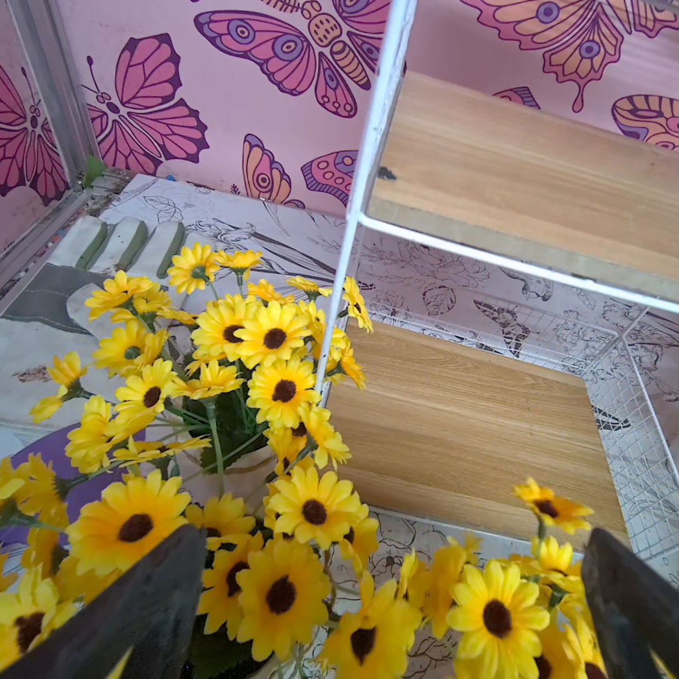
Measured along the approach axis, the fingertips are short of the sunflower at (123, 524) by 3.4 centimetres.
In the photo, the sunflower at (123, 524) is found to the left of the gripper.
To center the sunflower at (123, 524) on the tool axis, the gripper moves 10.1 centimetres left and 3.6 centimetres down.
